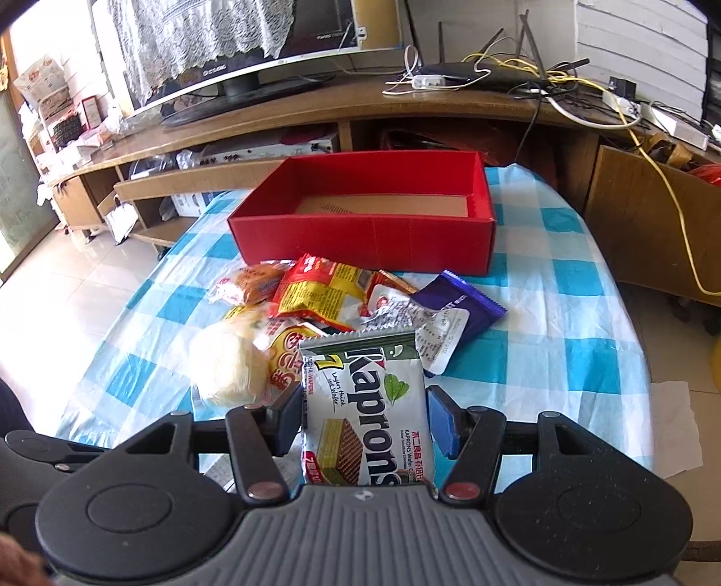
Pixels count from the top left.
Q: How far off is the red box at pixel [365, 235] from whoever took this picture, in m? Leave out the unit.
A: 0.32
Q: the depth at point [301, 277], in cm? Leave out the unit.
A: 31
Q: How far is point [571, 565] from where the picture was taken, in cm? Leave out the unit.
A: 3
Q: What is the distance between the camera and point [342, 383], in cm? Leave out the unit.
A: 14
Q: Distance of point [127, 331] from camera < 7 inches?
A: No
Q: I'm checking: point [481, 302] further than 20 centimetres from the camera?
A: Yes
